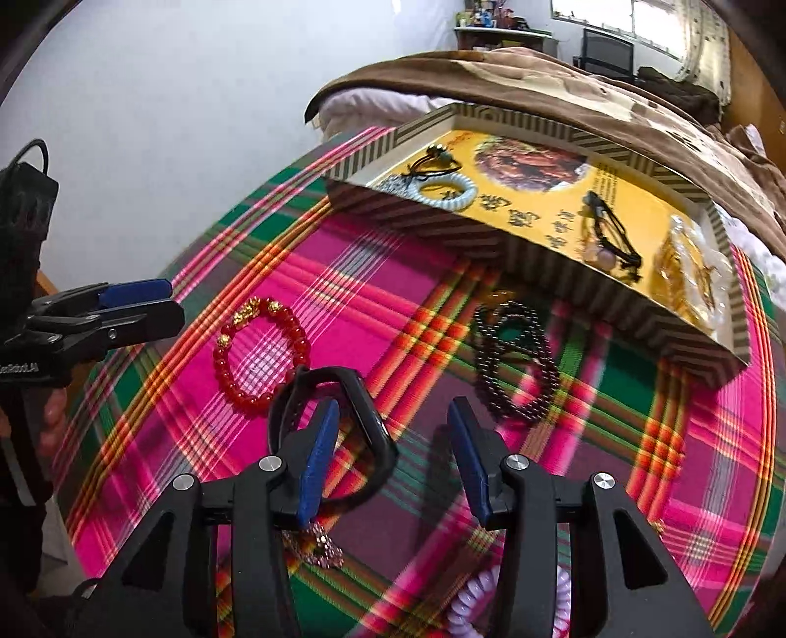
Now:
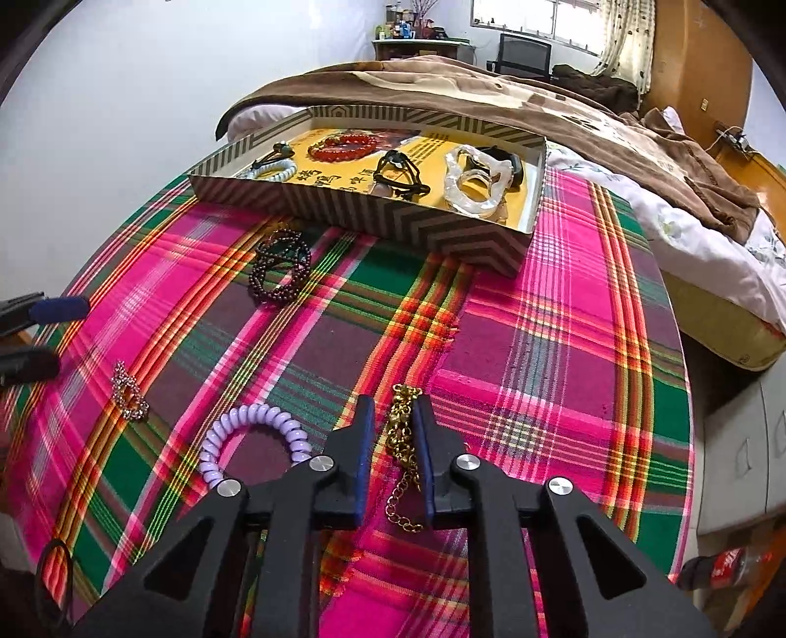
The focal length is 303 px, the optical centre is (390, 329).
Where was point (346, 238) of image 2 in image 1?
[580, 322]
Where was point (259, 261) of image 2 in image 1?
[487, 348]
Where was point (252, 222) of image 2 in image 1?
[441, 267]
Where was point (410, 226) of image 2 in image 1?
[658, 331]
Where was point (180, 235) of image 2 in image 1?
[322, 264]
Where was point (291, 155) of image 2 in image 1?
[458, 167]
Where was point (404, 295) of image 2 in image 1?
[647, 415]
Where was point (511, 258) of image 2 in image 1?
[724, 376]
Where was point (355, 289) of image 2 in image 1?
[608, 406]
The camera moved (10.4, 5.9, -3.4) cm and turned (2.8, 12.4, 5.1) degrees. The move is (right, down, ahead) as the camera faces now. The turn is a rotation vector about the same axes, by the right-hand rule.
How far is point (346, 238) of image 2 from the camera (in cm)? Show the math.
Same point in image 1: (580, 322)
Lens distortion: too large to triangulate
Estimated depth ~ 20.1 cm
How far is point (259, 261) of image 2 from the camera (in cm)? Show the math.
Same point in image 1: (487, 348)
Lens distortion: too large to triangulate
Estimated depth ~ 18.7 cm
